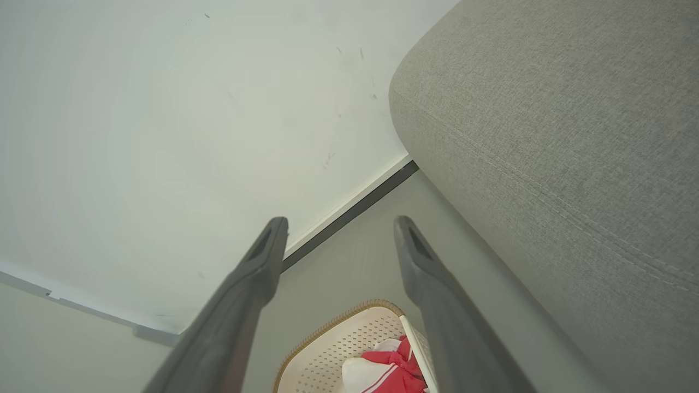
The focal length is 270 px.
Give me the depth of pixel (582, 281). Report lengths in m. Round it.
0.18 m
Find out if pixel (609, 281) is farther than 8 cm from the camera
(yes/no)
Yes
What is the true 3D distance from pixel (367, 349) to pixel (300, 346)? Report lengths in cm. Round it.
14 cm
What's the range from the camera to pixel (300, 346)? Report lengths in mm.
502 mm
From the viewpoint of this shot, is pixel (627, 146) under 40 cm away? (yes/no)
Yes
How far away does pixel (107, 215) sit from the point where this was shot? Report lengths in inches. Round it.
27 in
